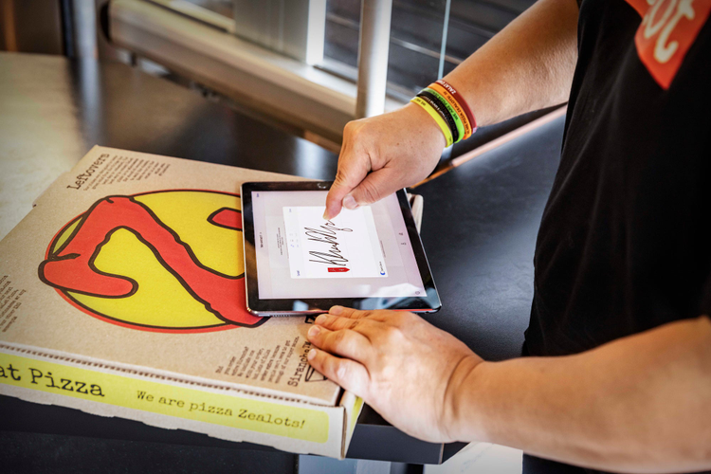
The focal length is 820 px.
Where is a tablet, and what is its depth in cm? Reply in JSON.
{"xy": [331, 253], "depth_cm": 93.8}
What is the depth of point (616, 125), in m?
0.77
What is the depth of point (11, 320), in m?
0.82
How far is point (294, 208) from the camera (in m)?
1.02
